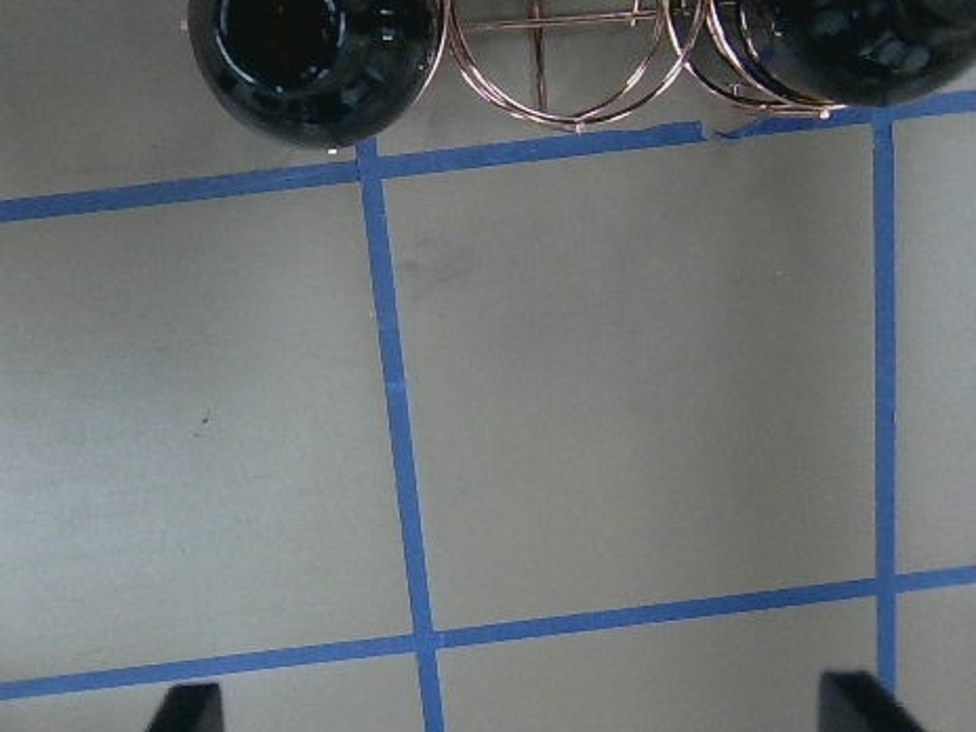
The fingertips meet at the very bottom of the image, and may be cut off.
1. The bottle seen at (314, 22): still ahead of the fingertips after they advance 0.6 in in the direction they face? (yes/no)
Yes
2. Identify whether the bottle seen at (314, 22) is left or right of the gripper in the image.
Left
